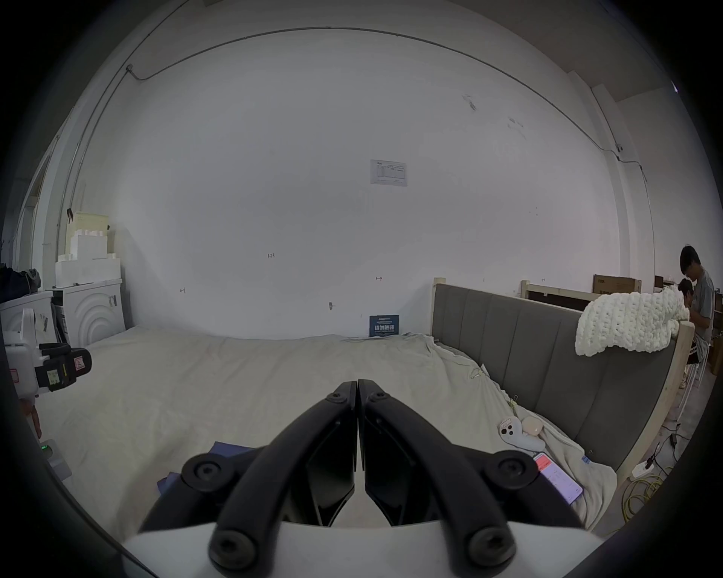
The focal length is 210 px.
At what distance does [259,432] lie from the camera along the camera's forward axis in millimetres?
414

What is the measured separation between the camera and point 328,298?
1.204m

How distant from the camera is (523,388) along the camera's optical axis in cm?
46.3

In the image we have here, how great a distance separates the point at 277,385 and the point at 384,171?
123.8 cm

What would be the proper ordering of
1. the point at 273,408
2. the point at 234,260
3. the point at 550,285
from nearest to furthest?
1. the point at 273,408
2. the point at 234,260
3. the point at 550,285

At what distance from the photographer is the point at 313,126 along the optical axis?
1065mm

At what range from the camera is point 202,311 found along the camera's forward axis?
1.101 meters

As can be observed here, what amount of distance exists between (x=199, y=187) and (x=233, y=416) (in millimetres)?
1332

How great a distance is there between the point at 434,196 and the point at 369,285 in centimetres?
70.2

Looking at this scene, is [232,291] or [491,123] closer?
[232,291]

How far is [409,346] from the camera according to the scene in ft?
3.288

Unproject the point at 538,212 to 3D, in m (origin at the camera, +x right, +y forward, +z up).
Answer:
(1.521, 1.354, 0.665)

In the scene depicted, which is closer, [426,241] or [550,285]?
[426,241]

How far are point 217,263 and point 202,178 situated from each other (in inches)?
23.12

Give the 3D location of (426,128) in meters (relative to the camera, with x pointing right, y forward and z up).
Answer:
(0.446, 1.159, 1.112)

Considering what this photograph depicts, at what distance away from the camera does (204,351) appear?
0.821m

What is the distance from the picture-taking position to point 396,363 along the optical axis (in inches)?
32.44

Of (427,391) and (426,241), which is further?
(426,241)

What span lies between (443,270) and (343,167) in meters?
0.880

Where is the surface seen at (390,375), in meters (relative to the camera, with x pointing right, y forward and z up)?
(0.103, 0.727, -0.310)

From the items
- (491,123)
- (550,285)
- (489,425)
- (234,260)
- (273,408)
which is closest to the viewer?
(489,425)

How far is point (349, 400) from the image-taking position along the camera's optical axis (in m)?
0.085

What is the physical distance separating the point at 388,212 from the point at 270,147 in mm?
842
